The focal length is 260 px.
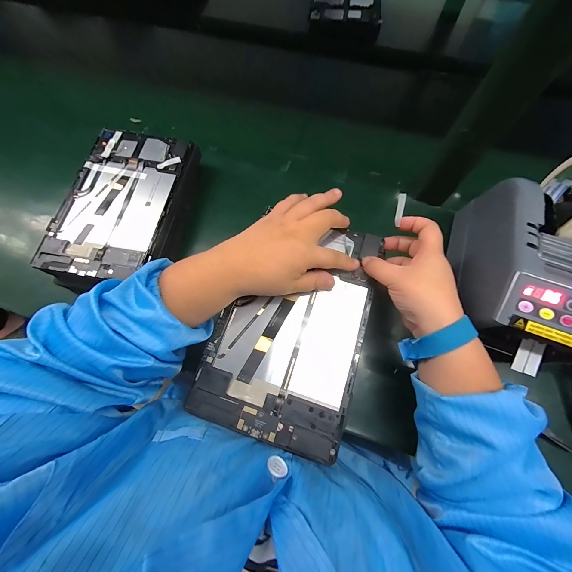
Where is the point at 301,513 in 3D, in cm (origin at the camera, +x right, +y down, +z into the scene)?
(1.1, 16.5, 18.8)

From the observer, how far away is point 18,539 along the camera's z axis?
5.31 inches

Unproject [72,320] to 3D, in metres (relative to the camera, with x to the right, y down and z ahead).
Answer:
(-0.186, 0.030, 0.225)

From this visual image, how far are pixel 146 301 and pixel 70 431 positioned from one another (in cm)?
10.4

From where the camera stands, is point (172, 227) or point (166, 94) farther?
point (166, 94)

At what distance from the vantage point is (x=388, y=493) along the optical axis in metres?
0.261

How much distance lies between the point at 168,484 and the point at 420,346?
0.748ft

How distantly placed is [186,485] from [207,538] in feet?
0.126

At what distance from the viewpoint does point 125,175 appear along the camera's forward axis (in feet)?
1.257

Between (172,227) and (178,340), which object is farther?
(172,227)

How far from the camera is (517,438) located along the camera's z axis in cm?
19.6

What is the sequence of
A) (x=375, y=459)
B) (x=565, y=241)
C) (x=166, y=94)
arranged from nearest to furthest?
(x=565, y=241), (x=375, y=459), (x=166, y=94)

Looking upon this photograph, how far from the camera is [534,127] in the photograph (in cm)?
55.4

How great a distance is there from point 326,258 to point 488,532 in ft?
0.824

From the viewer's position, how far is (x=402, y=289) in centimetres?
24.1

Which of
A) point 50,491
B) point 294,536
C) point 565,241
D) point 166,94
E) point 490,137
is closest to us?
point 50,491

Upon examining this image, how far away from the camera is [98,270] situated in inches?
12.95

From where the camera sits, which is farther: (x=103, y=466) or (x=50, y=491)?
(x=103, y=466)

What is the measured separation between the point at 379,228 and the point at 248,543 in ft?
1.250

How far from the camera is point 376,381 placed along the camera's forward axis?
331 millimetres

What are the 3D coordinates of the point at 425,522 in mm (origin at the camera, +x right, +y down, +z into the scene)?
(116, 197, 215)

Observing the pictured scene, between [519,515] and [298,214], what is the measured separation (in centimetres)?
30.0

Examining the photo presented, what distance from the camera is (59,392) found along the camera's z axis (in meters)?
0.205
